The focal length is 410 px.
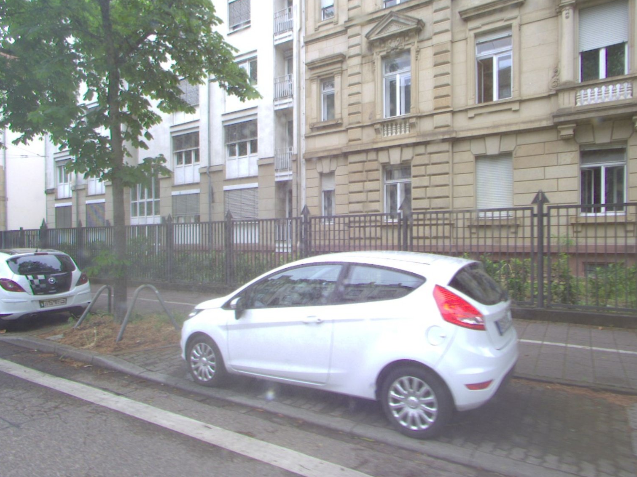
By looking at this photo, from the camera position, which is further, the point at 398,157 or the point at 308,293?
the point at 398,157

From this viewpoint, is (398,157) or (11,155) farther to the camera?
(11,155)

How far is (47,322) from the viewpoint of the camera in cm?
844

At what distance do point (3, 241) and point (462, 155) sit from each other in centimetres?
2003

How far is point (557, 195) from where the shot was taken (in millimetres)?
12115

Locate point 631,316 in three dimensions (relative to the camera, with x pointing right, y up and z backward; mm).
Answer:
(4984, -1198, -6400)

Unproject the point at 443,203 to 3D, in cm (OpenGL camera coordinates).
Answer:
(422, 115, -1378)

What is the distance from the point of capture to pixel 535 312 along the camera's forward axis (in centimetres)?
709

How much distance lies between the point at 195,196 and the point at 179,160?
321 centimetres

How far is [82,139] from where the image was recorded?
23.5 ft

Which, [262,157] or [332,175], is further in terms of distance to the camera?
[262,157]

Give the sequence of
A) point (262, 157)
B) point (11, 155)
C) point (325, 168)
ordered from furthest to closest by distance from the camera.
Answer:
point (11, 155) > point (262, 157) > point (325, 168)

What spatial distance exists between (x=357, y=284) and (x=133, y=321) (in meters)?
4.74

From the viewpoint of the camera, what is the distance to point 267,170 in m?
18.3

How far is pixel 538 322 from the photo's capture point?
276 inches

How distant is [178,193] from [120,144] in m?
15.0

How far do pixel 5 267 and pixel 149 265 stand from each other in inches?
230

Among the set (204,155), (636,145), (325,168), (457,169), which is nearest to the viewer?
(636,145)

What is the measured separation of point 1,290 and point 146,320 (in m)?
2.90

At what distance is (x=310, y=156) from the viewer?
16894mm

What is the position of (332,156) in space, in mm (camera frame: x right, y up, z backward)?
(574, 3118, -16467)

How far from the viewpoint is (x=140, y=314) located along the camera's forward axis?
7562 mm

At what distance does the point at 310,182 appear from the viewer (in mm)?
17073
